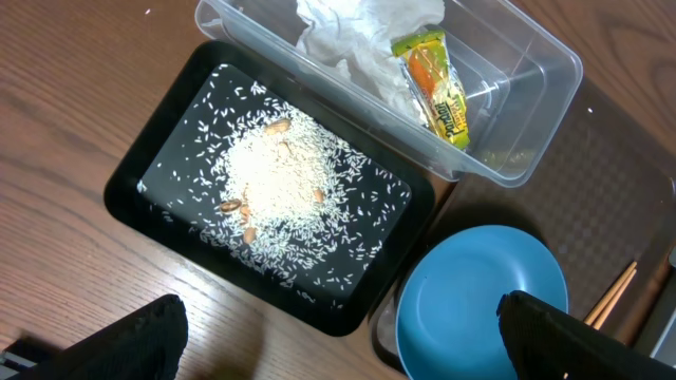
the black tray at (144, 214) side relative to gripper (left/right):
Left
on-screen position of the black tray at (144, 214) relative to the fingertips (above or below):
Above
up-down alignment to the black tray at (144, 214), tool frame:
98 millimeters down
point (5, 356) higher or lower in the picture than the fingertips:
Lower
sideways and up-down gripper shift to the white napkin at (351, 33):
10 millimeters to the right and 64 millimeters up
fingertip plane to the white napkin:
298 millimeters
